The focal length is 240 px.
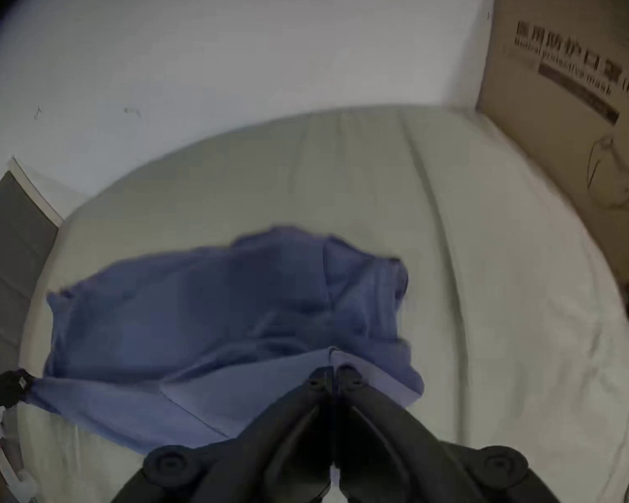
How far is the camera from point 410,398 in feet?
0.465

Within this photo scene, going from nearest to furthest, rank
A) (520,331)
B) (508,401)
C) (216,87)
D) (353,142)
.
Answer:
(508,401) → (520,331) → (353,142) → (216,87)

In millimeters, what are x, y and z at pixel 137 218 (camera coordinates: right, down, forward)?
(-324, -68, 351)

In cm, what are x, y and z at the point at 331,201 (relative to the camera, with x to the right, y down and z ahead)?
(2.0, -6.1, 28.3)

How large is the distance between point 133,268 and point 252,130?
13.80 inches

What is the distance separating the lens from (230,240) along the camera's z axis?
0.889ft

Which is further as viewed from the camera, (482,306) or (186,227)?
(186,227)

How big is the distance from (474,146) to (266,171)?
368 mm

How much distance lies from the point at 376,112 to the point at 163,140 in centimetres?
54.3

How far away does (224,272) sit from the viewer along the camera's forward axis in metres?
0.237

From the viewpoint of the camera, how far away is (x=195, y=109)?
47.4 centimetres

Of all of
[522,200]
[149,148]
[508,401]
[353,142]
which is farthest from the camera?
[149,148]

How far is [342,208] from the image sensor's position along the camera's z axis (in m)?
0.274

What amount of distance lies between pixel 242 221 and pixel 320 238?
0.364ft

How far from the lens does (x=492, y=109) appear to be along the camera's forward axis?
0.438 meters

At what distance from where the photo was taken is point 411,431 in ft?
0.174

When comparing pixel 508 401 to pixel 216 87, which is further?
pixel 216 87

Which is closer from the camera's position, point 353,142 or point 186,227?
point 186,227

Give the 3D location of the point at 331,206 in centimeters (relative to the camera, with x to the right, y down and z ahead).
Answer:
(2.0, -5.5, 27.8)

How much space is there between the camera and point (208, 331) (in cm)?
20.5

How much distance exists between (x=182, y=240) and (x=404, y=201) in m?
0.290

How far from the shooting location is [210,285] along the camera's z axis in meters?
0.232

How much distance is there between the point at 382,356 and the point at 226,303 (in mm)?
152
